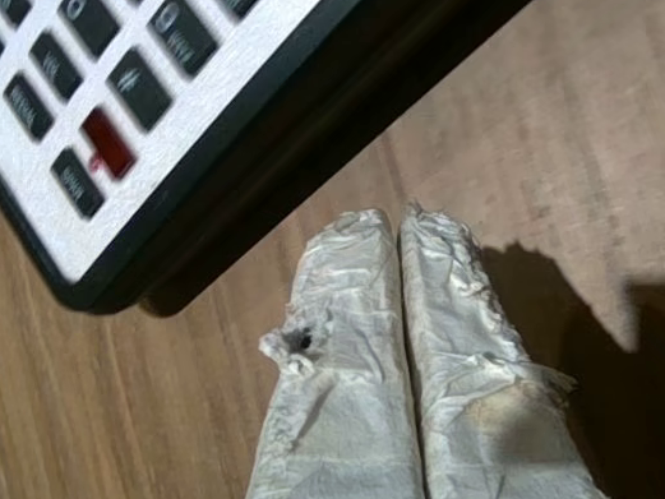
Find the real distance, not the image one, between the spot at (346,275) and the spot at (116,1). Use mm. 95 mm
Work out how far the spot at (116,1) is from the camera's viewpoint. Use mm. 167 mm
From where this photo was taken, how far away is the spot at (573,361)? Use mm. 169 mm
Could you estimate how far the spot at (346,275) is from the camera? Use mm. 103 mm
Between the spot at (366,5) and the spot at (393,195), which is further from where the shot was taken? The spot at (393,195)
